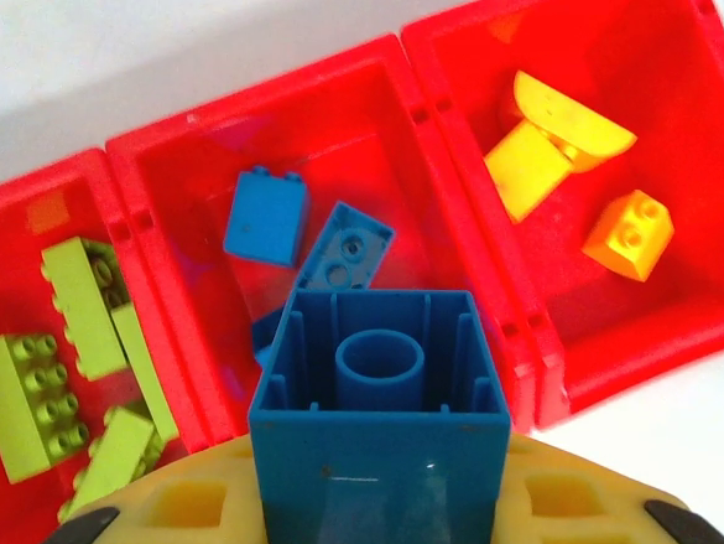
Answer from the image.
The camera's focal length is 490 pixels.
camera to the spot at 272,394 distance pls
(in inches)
2.7
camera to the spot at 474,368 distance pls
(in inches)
2.9
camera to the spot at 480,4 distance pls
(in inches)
7.3
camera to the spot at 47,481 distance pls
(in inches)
9.4
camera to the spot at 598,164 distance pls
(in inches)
10.1
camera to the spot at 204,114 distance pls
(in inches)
7.2
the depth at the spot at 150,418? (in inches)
9.0
